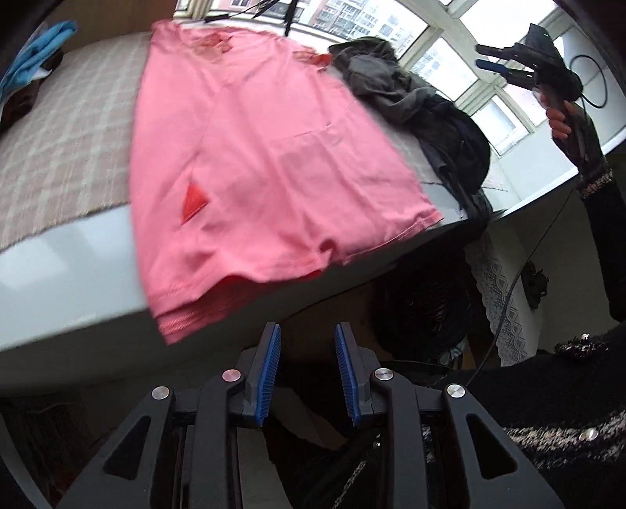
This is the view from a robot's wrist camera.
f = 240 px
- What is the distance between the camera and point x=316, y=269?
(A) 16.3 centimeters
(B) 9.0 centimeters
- A
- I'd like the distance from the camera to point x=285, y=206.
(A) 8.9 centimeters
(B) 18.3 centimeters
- B
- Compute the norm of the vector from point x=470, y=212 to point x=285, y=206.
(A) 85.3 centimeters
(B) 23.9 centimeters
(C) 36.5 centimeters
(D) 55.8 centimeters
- C
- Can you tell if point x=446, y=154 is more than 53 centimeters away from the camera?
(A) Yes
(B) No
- B
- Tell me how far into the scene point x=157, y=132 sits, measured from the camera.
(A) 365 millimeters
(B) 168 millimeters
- B
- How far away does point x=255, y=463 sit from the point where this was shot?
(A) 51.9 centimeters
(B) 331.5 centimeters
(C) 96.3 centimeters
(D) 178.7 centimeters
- A
